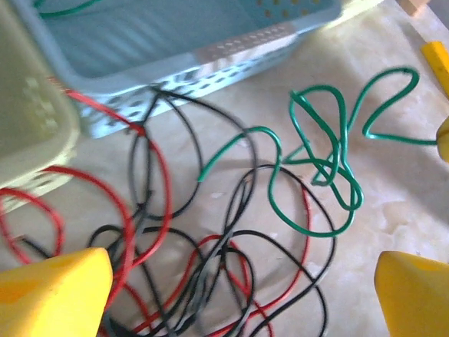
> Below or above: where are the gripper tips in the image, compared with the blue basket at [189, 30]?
below
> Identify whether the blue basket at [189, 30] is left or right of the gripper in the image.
left
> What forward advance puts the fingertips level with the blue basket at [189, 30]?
22 cm
